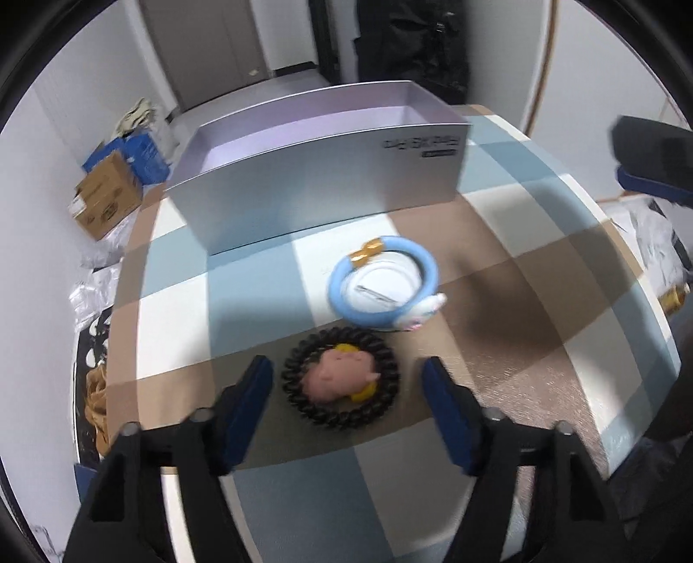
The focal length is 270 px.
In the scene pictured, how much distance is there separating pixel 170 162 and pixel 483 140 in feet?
4.930

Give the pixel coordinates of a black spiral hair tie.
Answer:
(339, 386)

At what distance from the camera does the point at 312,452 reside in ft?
0.362

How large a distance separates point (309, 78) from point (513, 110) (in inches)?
75.11

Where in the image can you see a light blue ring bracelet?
(383, 282)

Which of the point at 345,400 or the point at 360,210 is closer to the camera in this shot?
the point at 345,400

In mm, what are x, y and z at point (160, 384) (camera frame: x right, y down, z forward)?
(-116, 56, 131)

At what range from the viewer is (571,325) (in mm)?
122

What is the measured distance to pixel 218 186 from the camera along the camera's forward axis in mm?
126

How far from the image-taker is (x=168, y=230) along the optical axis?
0.649 feet

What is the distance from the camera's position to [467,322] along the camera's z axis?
134mm

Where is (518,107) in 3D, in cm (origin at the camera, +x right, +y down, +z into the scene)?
(27.7, -30.3, 28.0)

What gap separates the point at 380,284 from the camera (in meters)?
0.148

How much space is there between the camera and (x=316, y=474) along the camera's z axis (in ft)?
0.344

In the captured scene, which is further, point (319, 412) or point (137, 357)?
point (137, 357)

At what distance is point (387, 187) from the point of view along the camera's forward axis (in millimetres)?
153

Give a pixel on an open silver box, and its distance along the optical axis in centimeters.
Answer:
[311, 195], 14.8 centimeters

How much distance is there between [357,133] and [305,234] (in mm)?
77

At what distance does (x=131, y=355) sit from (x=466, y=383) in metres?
0.214

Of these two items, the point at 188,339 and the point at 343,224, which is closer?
the point at 188,339
